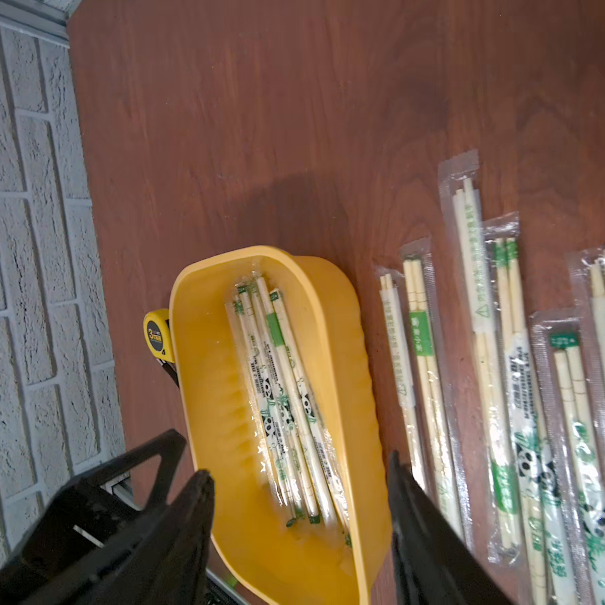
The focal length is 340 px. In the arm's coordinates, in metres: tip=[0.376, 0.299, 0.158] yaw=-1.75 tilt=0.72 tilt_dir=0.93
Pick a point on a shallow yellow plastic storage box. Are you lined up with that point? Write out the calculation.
Shallow yellow plastic storage box: at (284, 561)
Spot straight below the gripper: (455, 358)
Error right in the image ≈ -0.113 m
Error up in the image ≈ -0.180 m
Image right, in the arm's axes = (cos(yaw), sin(yaw)) = (cos(-1.75), sin(-1.75)) = (-0.178, -0.984)
Image up, in the arm's axes = (-sin(yaw), cos(yaw)) = (0.984, -0.178)
Move = error right · image right + error up · image up = -0.113 · (-0.178, -0.984) + (-0.180) · (0.984, -0.178) = (-0.157, 0.143) m
Goal = tip + move = (0.376, 0.299) + (-0.157, 0.143) = (0.219, 0.442) m
Distance to move = √((-0.157)² + 0.143²) = 0.212 m
Lined up (within 0.02 m)? 0.212 ≥ 0.02, so no
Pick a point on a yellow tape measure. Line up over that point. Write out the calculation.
Yellow tape measure: at (156, 318)
Spot straight below the gripper: (455, 358)
Error right in the image ≈ -0.316 m
Error up in the image ≈ -0.018 m (measured in the arm's xy plane; from this camera angle, the point appears above the landing spot)
Image right, in the arm's axes = (cos(yaw), sin(yaw)) = (cos(-1.75), sin(-1.75)) = (-0.178, -0.984)
Image up, in the arm's axes = (-sin(yaw), cos(yaw)) = (0.984, -0.178)
Move = error right · image right + error up · image up = -0.316 · (-0.178, -0.984) + (-0.018) · (0.984, -0.178) = (0.039, 0.314) m
Goal = tip + move = (0.376, 0.299) + (0.039, 0.314) = (0.415, 0.613) m
Distance to move = √(0.039² + 0.314²) = 0.316 m
Lined up already (within 0.02 m)? 0.316 ≥ 0.02, so no
